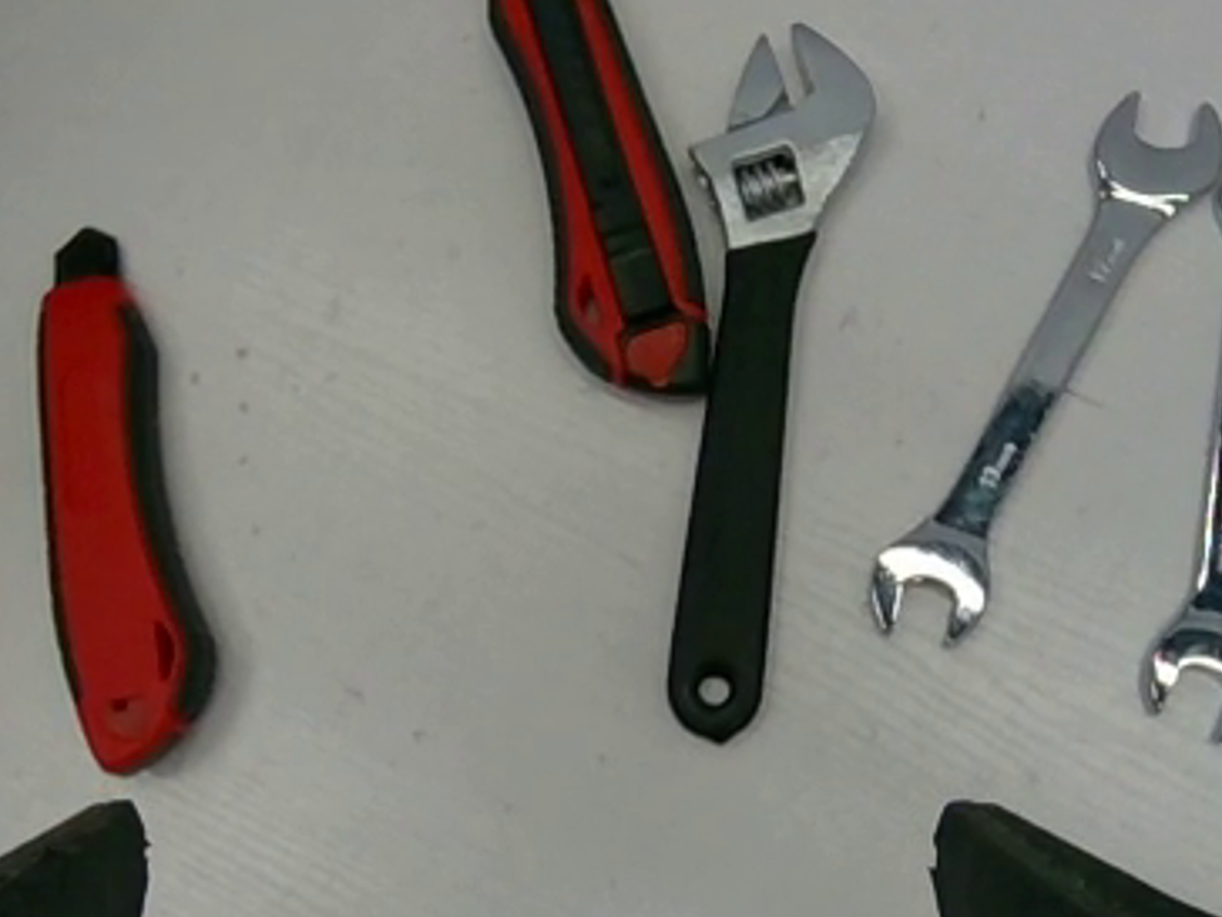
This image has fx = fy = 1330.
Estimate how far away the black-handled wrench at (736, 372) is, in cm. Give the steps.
Real size ≈ 18.6 cm
Opposite edges: (672, 708), (803, 29)
Apparent size = √((803 - 672)² + (708 - 29)²) = 692 px
Depth = focal length × real size / apparent size = 1330 × 18.6 / 692 = 35.7 cm
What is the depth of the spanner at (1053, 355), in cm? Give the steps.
Real size ≈ 12.7 cm
Opposite edges: (935, 585), (1160, 150)
Apparent size = √((1160 - 935)² + (585 - 150)²) = 490 px
Depth = focal length × real size / apparent size = 1330 × 12.7 / 490 = 34.5 cm
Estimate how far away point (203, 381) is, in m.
0.38
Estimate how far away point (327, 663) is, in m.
0.36
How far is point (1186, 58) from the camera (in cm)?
34.2
